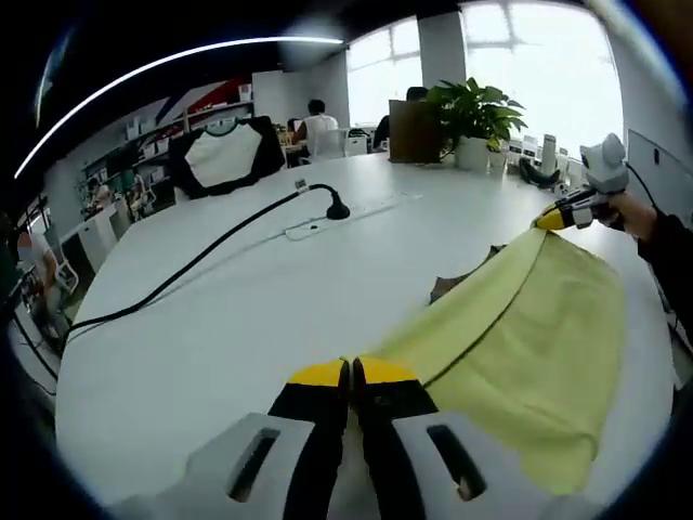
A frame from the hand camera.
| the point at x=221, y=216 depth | 42.9 centimeters |
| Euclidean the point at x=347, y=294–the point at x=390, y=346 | 8.6 centimeters |
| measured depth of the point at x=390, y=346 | 12.7 centimeters |
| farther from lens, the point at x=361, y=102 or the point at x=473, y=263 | the point at x=361, y=102 |
